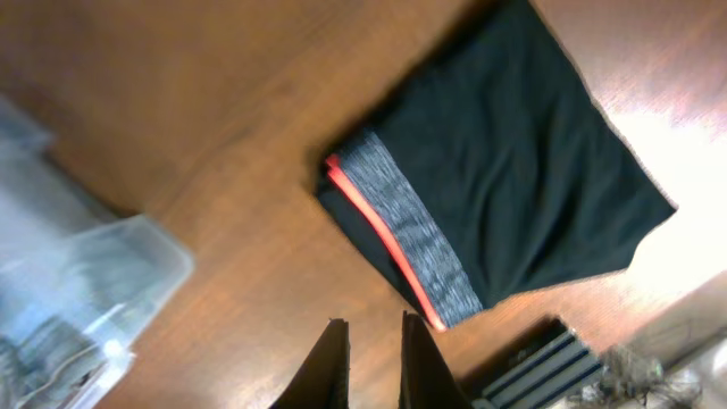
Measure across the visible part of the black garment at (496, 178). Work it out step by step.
Real size ~ 20.9 cm
Edge pixels: (420, 68), (567, 280)
Size in pixels = sqrt((567 - 420)**2 + (280 - 68)**2) = 258 px
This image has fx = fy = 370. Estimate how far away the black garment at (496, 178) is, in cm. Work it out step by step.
Depth = focal length * real size / size in pixels = 370 * 20.9 / 258 = 30.0 cm
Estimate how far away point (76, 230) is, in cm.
28.8
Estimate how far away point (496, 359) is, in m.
0.361
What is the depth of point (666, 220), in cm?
28.7
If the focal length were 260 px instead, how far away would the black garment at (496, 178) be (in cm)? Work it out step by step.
Depth = focal length * real size / size in pixels = 260 * 20.9 / 258 = 21.1 cm
